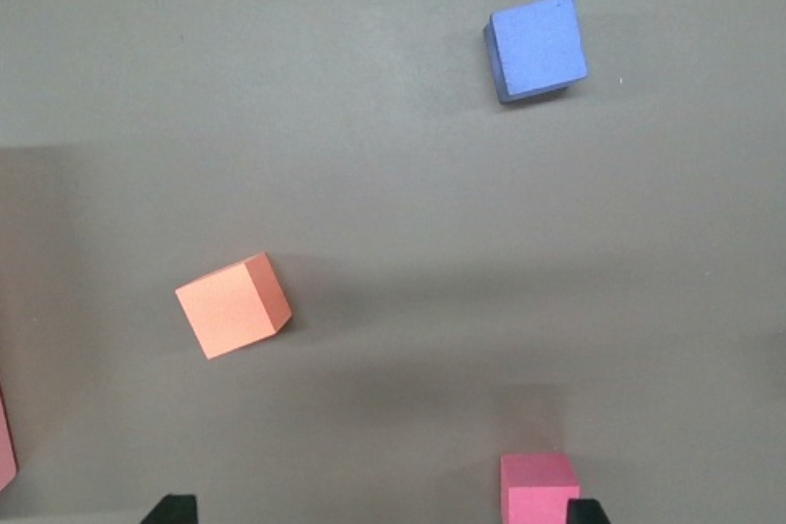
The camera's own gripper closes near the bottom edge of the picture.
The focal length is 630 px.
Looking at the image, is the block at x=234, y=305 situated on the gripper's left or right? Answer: left
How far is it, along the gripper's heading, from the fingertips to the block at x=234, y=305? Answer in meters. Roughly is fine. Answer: 0.31
